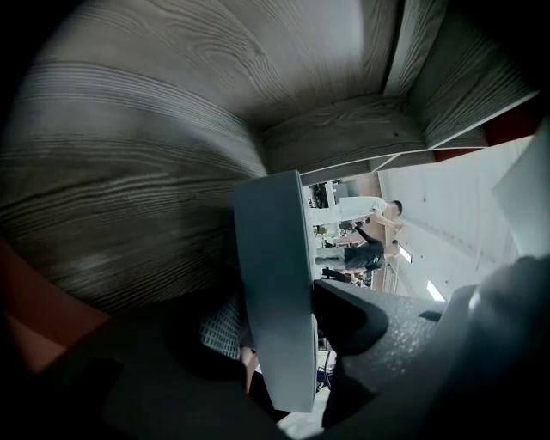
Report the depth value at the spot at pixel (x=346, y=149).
approx. 0.193 m

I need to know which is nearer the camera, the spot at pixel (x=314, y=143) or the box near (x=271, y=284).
the box near (x=271, y=284)

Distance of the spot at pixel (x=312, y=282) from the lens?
approx. 0.085 m

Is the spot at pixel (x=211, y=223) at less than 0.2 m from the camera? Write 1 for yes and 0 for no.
1

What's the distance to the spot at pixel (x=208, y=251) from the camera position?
approx. 0.119 m

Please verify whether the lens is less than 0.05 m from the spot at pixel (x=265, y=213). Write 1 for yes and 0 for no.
0

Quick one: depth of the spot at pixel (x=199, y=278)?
approx. 0.105 m

